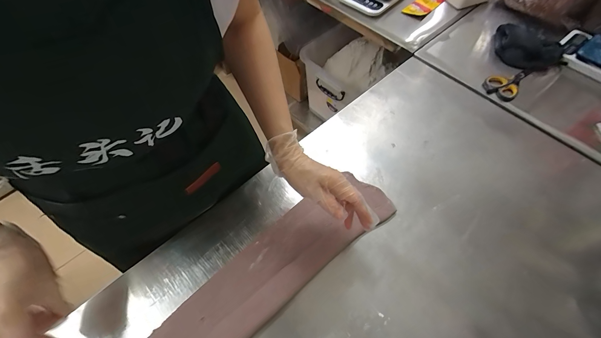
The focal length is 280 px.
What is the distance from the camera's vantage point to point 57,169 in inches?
10.18

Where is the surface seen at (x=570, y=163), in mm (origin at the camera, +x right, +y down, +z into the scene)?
(586, -13, 612)

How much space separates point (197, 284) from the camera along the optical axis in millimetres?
456

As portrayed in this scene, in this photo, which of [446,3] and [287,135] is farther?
[446,3]

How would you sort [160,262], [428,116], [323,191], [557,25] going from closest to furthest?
[323,191] < [160,262] < [428,116] < [557,25]

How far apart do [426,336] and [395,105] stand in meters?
0.456

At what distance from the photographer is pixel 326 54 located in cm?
131.2

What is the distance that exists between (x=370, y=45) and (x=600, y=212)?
939mm

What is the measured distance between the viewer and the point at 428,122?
0.606 m

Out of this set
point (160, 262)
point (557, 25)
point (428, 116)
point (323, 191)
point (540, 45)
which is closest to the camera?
point (323, 191)

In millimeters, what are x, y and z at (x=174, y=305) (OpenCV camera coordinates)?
(-199, 215, 442)

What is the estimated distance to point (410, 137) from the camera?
59.7 centimetres

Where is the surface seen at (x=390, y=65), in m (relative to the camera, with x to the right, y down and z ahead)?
(0.405, -0.465, 1.270)

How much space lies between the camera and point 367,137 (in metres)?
0.613

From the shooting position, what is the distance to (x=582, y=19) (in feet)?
2.290

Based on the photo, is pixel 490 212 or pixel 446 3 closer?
pixel 490 212

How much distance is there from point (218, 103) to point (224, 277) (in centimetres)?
27.7

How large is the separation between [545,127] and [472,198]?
0.252 metres

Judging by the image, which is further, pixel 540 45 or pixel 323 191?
pixel 540 45

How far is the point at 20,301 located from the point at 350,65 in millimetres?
1269

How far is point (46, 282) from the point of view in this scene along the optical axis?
36.8cm

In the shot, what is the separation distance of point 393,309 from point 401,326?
0.025m

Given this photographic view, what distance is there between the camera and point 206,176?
1.450 ft
